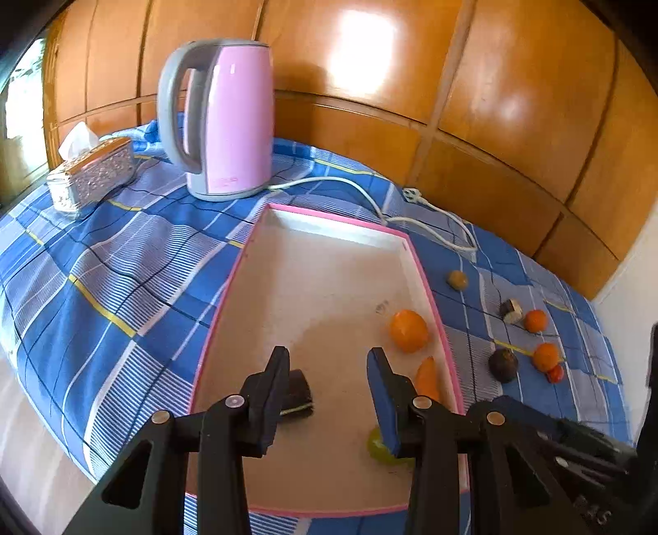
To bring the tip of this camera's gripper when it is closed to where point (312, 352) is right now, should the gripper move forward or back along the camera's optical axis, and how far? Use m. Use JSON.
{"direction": "forward", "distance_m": 0.069}

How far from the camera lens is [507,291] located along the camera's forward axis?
0.341 m

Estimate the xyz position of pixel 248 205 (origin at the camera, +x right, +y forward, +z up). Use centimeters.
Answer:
(-11.1, 33.3, 11.4)

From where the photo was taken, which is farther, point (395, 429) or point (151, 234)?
point (151, 234)

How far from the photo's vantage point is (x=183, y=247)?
252 mm

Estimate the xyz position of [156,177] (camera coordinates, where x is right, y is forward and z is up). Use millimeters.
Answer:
(-324, 367, 207)

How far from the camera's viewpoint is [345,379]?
189mm

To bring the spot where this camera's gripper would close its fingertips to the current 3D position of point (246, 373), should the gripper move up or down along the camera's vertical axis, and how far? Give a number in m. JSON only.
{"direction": "down", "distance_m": 0.029}

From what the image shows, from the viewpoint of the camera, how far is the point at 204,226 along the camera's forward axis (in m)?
0.287

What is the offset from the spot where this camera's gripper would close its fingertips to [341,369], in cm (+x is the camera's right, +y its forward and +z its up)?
(1.2, 6.4, -3.1)

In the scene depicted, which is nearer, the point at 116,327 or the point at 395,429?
the point at 395,429

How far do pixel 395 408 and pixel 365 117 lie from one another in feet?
1.627

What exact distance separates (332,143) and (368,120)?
3.49 inches

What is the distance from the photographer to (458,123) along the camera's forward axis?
1.181 feet

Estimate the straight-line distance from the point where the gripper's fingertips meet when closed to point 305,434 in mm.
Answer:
71

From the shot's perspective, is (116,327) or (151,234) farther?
(151,234)

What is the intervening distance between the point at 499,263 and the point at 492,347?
0.716 ft

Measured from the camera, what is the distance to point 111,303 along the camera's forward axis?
17.9 centimetres

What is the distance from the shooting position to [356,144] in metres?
0.446

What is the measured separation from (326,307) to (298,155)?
36.7cm

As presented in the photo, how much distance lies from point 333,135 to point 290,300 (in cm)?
38.3

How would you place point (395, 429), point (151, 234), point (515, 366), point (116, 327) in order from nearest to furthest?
1. point (395, 429)
2. point (116, 327)
3. point (515, 366)
4. point (151, 234)

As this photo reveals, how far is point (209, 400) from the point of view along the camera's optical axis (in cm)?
14.4

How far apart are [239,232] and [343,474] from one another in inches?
10.75

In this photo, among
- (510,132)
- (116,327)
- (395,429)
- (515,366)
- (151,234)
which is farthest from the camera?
(510,132)

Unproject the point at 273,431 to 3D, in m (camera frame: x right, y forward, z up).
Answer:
(-0.019, 0.077, -0.051)

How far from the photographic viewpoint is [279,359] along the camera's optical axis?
0.106 meters
